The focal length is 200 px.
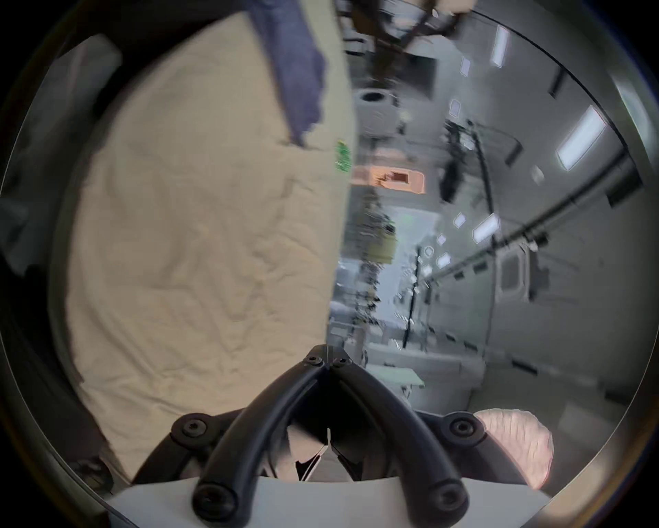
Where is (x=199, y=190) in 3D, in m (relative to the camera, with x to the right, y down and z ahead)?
(-0.163, -0.091, 0.197)

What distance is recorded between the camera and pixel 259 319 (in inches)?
15.66

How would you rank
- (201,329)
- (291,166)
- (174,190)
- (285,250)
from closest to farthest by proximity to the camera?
1. (174,190)
2. (201,329)
3. (291,166)
4. (285,250)

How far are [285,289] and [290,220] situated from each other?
17.8 cm

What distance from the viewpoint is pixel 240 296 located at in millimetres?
323

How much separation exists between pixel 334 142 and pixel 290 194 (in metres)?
0.33

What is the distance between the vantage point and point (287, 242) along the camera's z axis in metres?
0.45

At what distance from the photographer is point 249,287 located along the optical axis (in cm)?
34.7

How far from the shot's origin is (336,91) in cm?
49.3

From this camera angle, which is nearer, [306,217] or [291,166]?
[291,166]

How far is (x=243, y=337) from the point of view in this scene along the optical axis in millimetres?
349

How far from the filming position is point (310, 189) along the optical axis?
503mm

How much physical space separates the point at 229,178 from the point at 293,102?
0.24 meters

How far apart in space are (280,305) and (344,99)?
0.76 m

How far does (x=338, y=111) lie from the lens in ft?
1.80

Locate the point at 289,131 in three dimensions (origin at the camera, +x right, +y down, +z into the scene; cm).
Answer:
(-8.4, -27.6, 33.9)

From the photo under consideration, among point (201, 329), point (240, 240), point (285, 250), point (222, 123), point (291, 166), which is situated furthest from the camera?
point (285, 250)

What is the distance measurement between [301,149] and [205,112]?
27.2 cm

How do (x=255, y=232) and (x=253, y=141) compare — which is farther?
(x=255, y=232)

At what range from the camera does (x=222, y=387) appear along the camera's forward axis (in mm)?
293

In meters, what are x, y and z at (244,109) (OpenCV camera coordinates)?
(-0.128, -0.234, 0.215)

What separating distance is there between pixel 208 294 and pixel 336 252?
2.387 ft

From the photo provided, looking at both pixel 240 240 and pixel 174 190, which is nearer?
pixel 174 190
